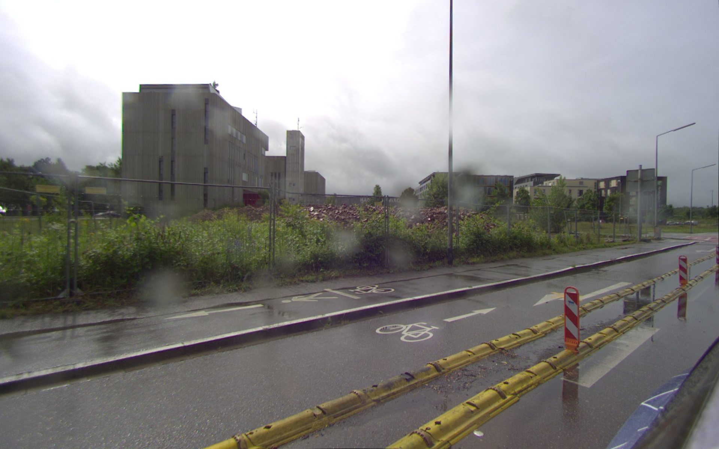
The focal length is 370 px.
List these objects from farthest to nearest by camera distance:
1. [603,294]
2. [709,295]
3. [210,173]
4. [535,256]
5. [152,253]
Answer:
[210,173] → [535,256] → [709,295] → [603,294] → [152,253]

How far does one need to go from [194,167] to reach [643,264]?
7056 cm

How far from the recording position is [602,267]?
511 inches

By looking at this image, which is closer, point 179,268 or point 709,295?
point 179,268

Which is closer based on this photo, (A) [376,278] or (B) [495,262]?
(A) [376,278]

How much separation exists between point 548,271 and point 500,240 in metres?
3.60

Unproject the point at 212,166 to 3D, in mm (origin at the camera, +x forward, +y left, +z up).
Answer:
(70027, 26683, 9778)

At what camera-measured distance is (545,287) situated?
28.5 feet

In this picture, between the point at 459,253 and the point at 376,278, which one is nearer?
the point at 376,278

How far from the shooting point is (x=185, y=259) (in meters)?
7.27

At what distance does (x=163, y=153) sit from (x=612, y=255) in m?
73.3

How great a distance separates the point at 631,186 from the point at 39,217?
3325cm

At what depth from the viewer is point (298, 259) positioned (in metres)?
8.77

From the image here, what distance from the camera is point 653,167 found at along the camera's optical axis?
82.3 ft

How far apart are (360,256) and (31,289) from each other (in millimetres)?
6462

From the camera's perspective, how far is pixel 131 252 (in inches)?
252

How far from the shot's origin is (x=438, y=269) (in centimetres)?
1054

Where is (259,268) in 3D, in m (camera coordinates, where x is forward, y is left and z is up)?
(8.05, 2.06, -1.01)

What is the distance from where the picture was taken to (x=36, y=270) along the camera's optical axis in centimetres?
558

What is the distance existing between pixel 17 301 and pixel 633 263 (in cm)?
1737

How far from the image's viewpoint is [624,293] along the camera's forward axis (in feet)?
25.1

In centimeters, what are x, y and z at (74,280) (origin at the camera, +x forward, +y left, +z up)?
(588, 443, -91)

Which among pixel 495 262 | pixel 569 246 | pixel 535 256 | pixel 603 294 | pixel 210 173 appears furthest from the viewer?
pixel 210 173
